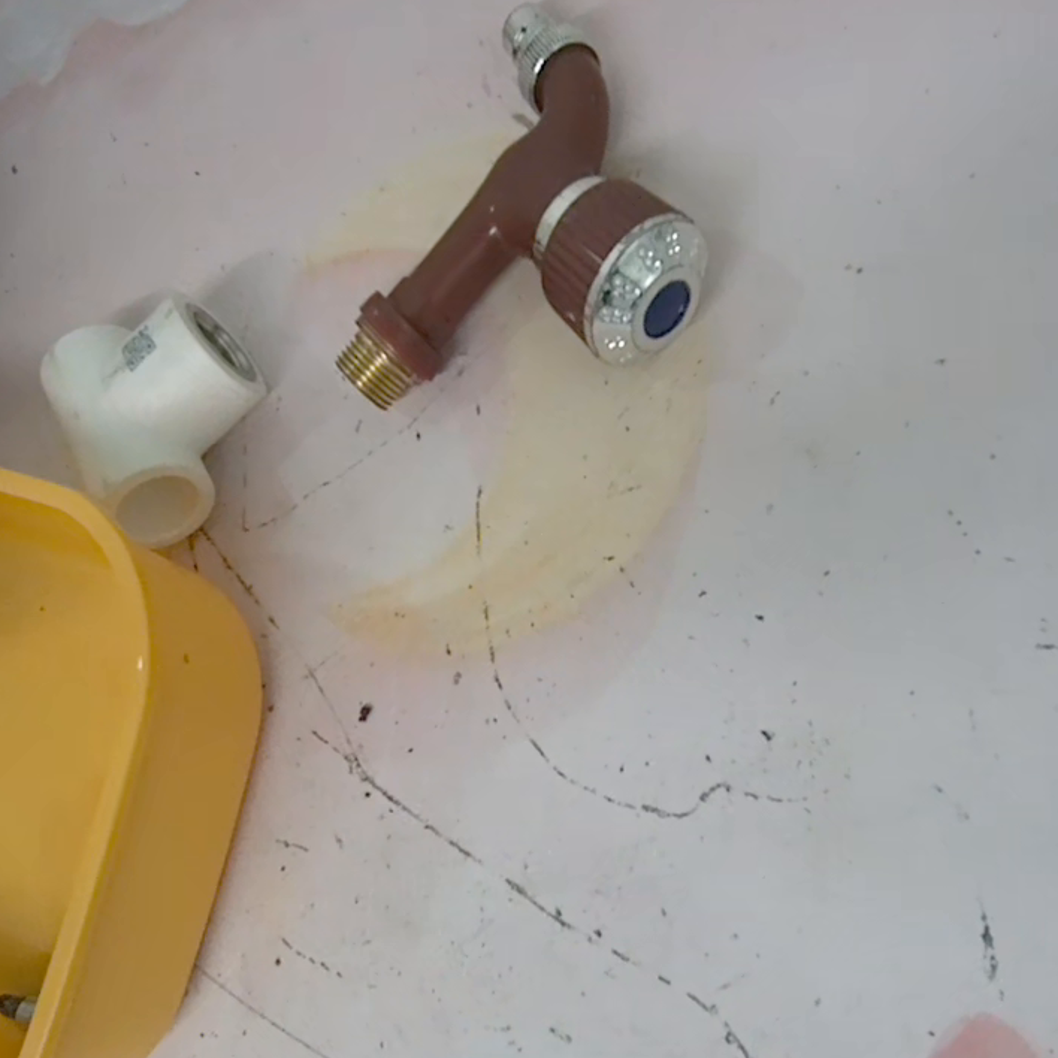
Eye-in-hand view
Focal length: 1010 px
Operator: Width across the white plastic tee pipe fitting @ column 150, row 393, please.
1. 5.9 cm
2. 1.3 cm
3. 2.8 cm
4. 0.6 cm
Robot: 1
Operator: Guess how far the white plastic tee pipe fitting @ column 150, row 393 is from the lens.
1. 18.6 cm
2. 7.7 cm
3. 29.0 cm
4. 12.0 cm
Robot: 3
